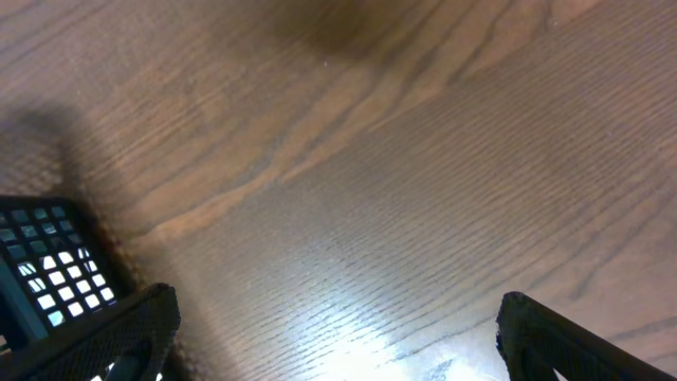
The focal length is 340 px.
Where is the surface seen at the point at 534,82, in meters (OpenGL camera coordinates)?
(0.141, 0.076, -0.240)

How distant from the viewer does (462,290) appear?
0.26 meters

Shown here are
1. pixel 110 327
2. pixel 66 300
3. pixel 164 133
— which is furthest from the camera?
pixel 164 133

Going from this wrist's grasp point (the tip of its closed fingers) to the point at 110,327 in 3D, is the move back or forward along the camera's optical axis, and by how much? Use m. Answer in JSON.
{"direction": "back", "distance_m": 0.022}

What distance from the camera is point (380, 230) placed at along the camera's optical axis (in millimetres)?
258

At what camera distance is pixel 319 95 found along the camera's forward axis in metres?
0.26

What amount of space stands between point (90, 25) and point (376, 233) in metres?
0.28

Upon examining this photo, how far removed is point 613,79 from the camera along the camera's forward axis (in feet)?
0.77

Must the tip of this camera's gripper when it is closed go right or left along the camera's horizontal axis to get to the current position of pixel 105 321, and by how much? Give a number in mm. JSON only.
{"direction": "left", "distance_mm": 50}

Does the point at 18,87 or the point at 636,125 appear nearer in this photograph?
the point at 636,125

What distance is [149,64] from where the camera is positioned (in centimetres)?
26.8

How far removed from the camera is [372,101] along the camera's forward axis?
0.829ft

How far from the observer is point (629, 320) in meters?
0.24

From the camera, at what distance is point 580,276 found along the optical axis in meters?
0.25

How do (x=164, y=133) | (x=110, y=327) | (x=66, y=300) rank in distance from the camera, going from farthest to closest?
(x=164, y=133) > (x=66, y=300) > (x=110, y=327)

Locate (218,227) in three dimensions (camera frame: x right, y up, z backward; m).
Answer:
(-0.092, -0.030, -0.271)

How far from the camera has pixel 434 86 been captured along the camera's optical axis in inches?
9.75

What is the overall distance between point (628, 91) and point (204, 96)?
30.5cm

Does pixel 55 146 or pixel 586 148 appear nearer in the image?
pixel 586 148

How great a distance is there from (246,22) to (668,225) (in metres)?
0.34

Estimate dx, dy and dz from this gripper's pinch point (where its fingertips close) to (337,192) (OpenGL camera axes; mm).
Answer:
(2, 33, -165)

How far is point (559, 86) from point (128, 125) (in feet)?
1.07

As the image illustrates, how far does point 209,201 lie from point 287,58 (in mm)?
125

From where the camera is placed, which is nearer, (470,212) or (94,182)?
(470,212)

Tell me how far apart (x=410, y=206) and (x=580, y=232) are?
0.12m

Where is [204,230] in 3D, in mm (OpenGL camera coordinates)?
(-104, -33, -272)

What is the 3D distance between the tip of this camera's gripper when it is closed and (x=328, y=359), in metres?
0.20
